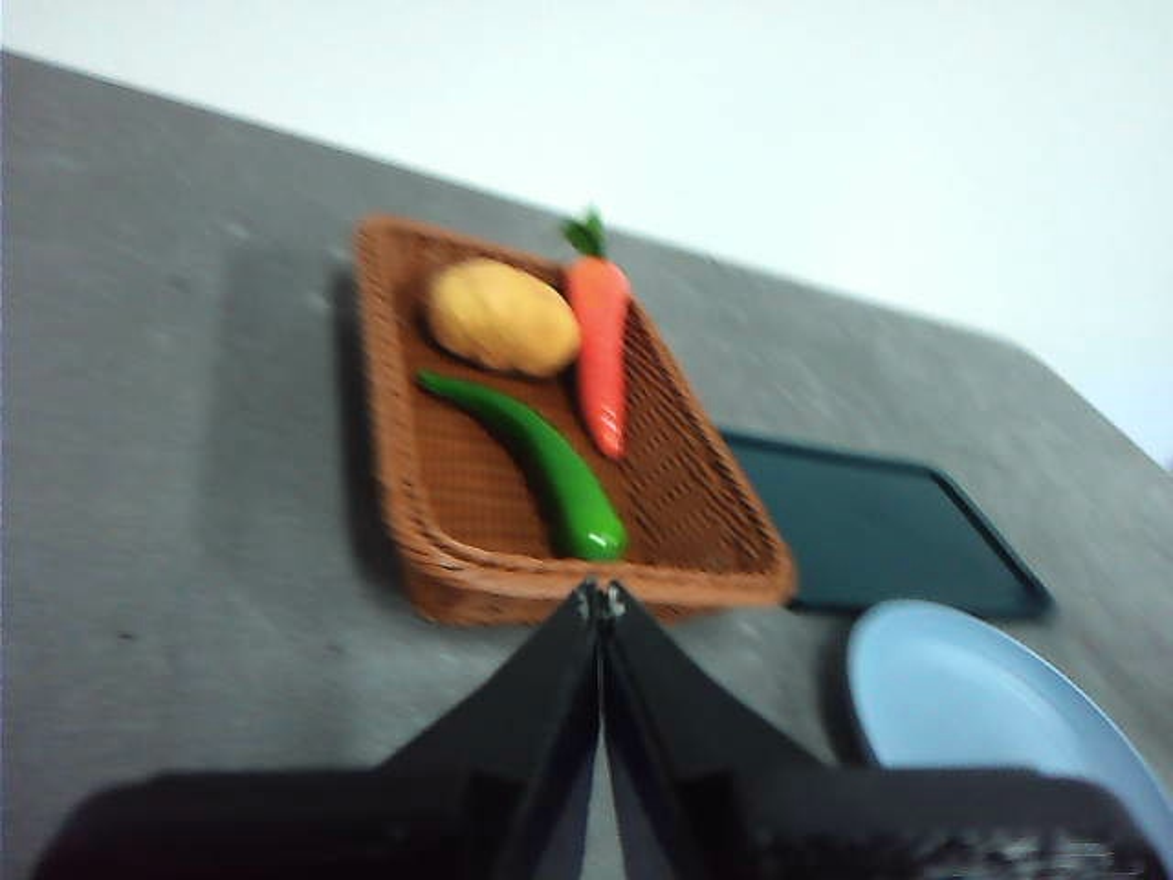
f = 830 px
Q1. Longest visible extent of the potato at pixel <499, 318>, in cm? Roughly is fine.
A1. Approximately 10 centimeters.

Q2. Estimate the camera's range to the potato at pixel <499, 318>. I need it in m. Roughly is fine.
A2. Approximately 0.48 meters.

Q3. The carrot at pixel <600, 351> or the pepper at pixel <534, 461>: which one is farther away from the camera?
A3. The carrot.

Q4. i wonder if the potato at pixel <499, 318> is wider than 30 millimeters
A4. Yes.

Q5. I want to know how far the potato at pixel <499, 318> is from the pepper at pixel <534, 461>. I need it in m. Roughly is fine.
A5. Approximately 0.10 meters.

